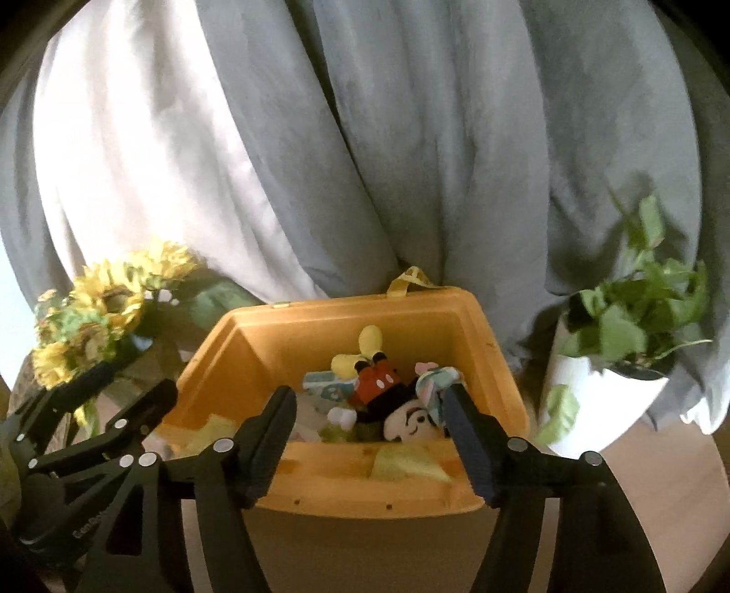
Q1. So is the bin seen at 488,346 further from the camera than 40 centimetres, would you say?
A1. no

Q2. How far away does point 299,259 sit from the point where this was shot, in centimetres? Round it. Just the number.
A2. 39

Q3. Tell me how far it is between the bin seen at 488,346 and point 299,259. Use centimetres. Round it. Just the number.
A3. 28

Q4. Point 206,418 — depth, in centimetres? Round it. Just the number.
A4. 23

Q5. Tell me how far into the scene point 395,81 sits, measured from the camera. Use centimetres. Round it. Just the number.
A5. 19

